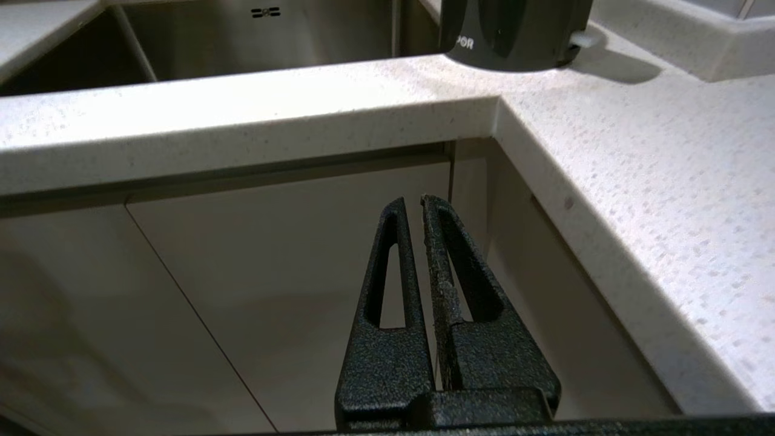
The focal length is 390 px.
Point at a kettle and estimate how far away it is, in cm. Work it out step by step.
Pixel: (507, 35)
Edges: (440, 35), (583, 35)
Size in pixels = 583 − 440 = 143 px
True size ≈ 13.4 cm
Distance = focal length × true size ÷ size in pixels = 390 × 13.4 ÷ 143 = 36.5 cm
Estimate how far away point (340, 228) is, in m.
0.43
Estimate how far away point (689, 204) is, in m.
0.23
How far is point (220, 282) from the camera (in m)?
0.45
